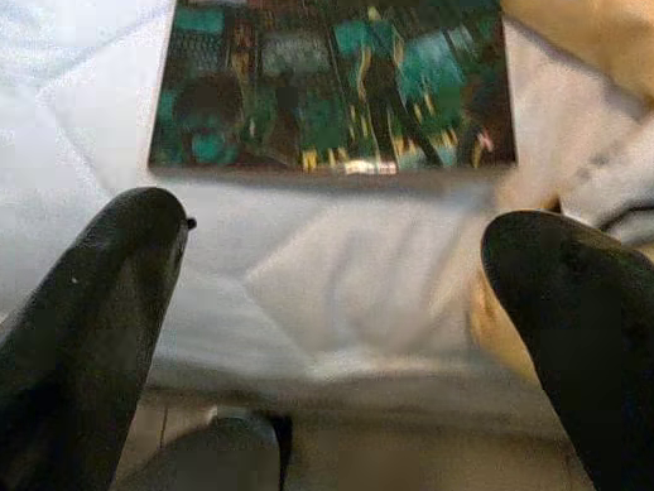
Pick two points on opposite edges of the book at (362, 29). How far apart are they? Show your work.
Physical size ≈ 14.5 cm
Edge pixels: (172, 29), (501, 29)
Apparent size = 501 − 172 = 329 px
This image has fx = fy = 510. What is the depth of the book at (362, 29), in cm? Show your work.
Distance from the camera = focal length × physical size ÷ apparent size = 510 × 14.5 ÷ 329 = 22.5 cm
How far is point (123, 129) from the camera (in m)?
0.228
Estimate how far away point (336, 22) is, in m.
0.227
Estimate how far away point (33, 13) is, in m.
0.246
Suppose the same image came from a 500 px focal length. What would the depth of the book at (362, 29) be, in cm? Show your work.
Distance from the camera = focal length × physical size ÷ apparent size = 500 × 14.5 ÷ 329 = 22.0 cm
